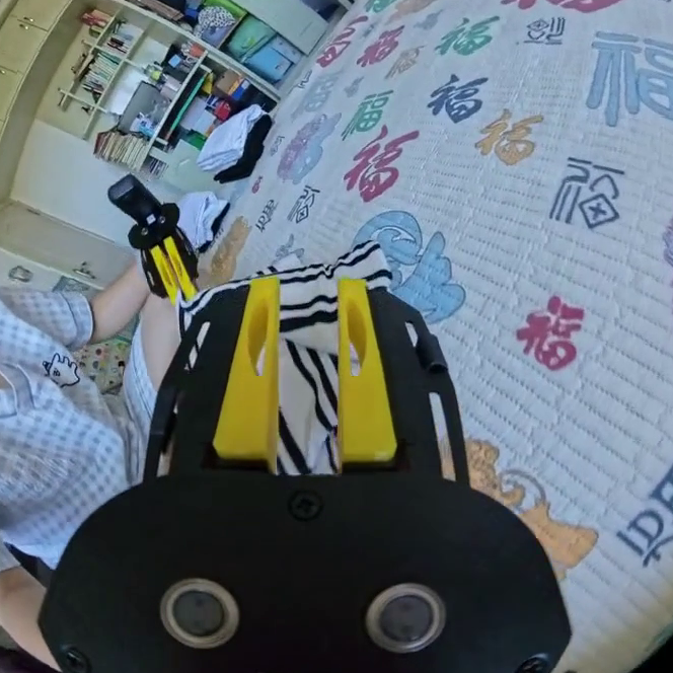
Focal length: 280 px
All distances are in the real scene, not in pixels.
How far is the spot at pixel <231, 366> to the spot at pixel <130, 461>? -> About 37.9 cm, straight-line.
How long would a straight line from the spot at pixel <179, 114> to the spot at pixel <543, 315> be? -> roughly 228.4 cm
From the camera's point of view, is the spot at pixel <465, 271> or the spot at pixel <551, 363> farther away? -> My answer is the spot at pixel <465, 271>.
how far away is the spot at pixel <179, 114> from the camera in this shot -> The spot at pixel <179, 114> sits about 137.3 cm away.
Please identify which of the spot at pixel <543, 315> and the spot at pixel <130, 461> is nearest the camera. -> The spot at pixel <543, 315> is in front.
